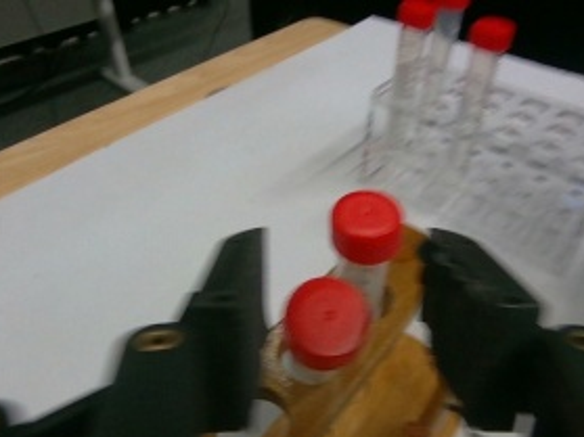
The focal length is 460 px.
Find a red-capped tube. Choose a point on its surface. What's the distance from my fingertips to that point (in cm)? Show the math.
Where the fingertips would meet: pixel (342, 281), depth: about 11.4 cm
Red-capped tube: pixel (327, 333), depth: about 10.4 cm
Ahead = object depth - fingertip depth = 10.4 - 11.4 = -1.0 cm
Right of the fingertips: about -0.4 cm
Down from the fingertips: about 1.1 cm
Total distance = sqrt(ahead^2 + right^2 + down^2) = sqrt((-1.0)^2 + (-0.4)^2 + 1.1^2) = 1.5 cm
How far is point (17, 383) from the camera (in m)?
0.23
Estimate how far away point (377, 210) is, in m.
0.13
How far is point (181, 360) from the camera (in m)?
0.07
